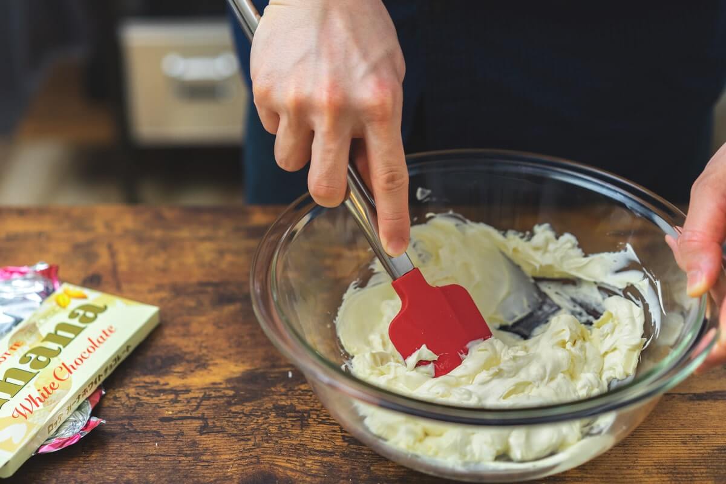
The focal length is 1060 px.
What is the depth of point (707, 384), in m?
0.622
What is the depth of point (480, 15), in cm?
71.9
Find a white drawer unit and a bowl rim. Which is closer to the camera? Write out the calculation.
White drawer unit: pixel (182, 83), depth ≈ 129.4 cm
Bowl rim: pixel (479, 414), depth ≈ 50.5 cm
Depths: 50.5 < 129.4
Closer: bowl rim
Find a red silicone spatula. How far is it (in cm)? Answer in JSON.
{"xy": [418, 297], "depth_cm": 62.4}
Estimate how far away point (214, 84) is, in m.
1.298
